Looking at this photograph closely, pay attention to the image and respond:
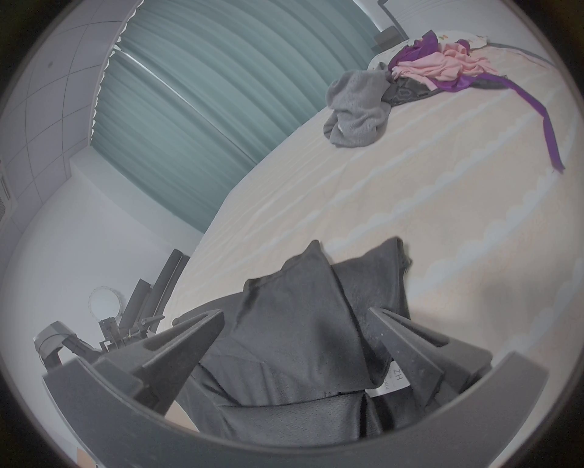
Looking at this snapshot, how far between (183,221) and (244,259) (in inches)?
100.48

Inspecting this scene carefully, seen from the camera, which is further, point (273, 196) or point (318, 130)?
point (318, 130)

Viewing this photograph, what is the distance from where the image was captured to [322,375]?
0.285 ft

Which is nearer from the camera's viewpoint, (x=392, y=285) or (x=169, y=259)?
(x=392, y=285)

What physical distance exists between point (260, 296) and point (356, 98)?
37.1 centimetres

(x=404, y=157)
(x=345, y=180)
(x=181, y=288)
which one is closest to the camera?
(x=404, y=157)

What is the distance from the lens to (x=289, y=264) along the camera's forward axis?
0.20m

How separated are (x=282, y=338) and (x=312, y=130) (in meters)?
0.78

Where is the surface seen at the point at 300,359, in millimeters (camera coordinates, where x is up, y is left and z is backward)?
(-99, -7, -105)

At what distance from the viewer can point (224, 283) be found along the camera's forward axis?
1.076 feet

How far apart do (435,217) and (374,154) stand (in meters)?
0.16

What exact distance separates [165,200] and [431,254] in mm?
2789

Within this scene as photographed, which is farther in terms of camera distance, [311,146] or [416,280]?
[311,146]

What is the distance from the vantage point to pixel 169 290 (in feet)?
5.55

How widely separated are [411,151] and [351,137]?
0.12m

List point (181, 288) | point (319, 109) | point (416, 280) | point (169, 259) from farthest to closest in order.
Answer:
point (169, 259), point (319, 109), point (181, 288), point (416, 280)

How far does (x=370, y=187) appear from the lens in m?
0.19

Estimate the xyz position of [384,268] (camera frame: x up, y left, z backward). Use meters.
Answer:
(-0.026, -0.071, -0.109)

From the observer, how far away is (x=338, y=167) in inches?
10.68

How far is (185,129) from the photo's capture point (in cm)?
126.2

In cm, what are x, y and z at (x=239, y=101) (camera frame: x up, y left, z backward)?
(118.1, 47.0, -111.1)

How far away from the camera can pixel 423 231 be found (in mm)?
113

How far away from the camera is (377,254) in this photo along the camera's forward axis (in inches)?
4.72
